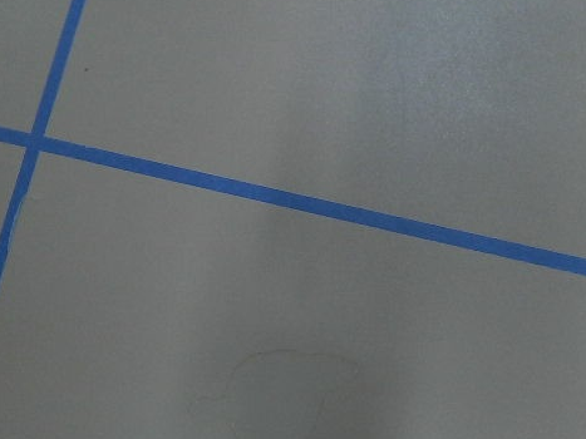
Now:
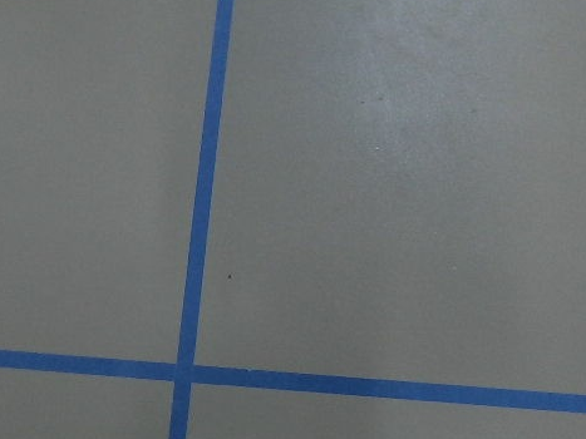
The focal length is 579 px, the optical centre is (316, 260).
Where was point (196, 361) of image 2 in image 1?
[47, 134]
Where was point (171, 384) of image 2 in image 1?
[23, 149]
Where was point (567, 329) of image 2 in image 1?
[358, 152]
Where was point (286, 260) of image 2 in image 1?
[136, 60]
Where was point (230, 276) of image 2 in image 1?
[87, 67]
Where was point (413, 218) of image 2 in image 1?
[248, 41]
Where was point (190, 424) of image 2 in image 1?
[31, 182]
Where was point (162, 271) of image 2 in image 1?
[34, 56]
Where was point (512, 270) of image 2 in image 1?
[322, 95]
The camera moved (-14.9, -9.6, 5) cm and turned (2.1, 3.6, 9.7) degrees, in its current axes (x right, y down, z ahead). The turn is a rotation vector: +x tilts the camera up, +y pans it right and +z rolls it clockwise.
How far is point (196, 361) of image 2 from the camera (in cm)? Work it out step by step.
Match in image 1: (47, 134)
Lens distortion: small
With the camera's turn undone = (47, 134) rotated by (-2.1, -3.6, -9.7) degrees = (-13, 204)
Shift in x = -13 − 196 = -209 px
Pixels from centre = -13 − 316 = -329 px
Depth = (focal length × move right − pixels from centre × move ahead) / shift = (579 × (-14.9) − (-329) × 5) / (-209) = (-8627.1 − (-1645)) / (-209) = -6982.1 / (-209) = 33.4 cm
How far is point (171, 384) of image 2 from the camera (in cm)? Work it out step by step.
Match in image 1: (23, 149)
Lens distortion: small
With the camera's turn undone = (23, 149) rotated by (-2.1, -3.6, -9.7) degrees = (-36, 223)
Shift in x = -36 − 171 = -207 px
Pixels from centre = -36 − 316 = -352 px
Depth = (focal length × move right − pixels from centre × move ahead) / shift = (579 × (-14.9) − (-352) × 5) / (-207) = (-8627.1 − (-1760)) / (-207) = -6867.1 / (-207) = 33.2 cm
